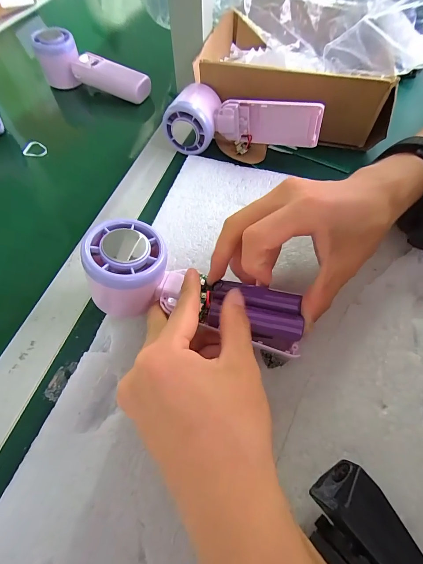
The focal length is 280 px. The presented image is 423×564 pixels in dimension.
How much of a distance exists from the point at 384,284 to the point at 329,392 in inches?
4.17

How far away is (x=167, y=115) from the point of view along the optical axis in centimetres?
30.9

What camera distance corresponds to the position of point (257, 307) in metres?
0.204

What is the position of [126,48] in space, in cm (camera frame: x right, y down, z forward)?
(-27.3, -74.7, 90.3)

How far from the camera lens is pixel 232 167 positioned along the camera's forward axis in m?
0.308

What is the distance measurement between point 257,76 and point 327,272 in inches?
9.19

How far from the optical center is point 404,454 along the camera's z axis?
7.04 inches

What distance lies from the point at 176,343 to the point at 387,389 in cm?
15.6

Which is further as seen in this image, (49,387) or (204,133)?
(204,133)

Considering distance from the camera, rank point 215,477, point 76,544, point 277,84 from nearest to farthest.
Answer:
1. point 215,477
2. point 76,544
3. point 277,84

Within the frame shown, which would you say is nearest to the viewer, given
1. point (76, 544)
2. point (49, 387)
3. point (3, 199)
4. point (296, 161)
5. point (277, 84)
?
point (76, 544)

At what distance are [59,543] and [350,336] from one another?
226mm

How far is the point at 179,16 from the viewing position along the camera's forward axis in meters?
0.300

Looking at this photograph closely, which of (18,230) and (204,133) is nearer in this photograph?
(204,133)

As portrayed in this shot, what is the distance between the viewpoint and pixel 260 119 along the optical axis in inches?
11.84

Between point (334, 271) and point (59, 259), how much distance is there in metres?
0.815

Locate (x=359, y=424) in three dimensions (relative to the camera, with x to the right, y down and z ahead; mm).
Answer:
(99, 95, 189)

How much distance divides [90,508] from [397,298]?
264 millimetres

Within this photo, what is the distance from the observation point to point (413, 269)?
0.810 feet

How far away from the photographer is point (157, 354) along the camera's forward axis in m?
0.143

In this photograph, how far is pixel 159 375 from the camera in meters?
0.136

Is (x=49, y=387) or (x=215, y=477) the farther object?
(x=49, y=387)

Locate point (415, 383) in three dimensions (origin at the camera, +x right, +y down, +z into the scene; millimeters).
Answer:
(144, 72, 200)
